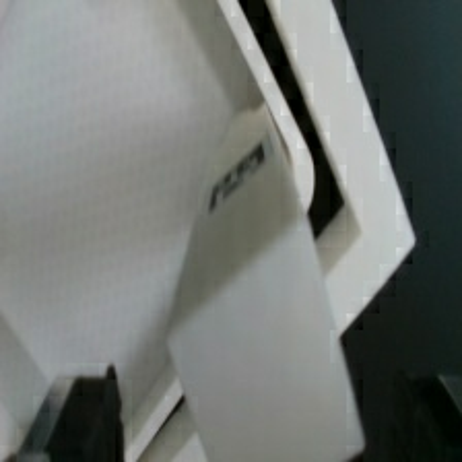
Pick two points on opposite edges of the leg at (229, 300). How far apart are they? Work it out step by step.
Real size: about 3.0 cm
Edges: (175, 314), (321, 278)
Apparent size = sqrt((321 - 175)^2 + (314 - 278)^2) = 150 px
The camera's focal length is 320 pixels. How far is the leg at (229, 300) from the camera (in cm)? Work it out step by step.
Distance from the camera = focal length * real size / apparent size = 320 * 3.0 / 150 = 6.4 cm
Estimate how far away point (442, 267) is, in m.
0.199
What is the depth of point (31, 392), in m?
0.216
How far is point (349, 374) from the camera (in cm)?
21.2
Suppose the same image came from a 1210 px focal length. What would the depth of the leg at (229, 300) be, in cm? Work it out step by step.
Distance from the camera = focal length * real size / apparent size = 1210 * 3.0 / 150 = 24.2 cm
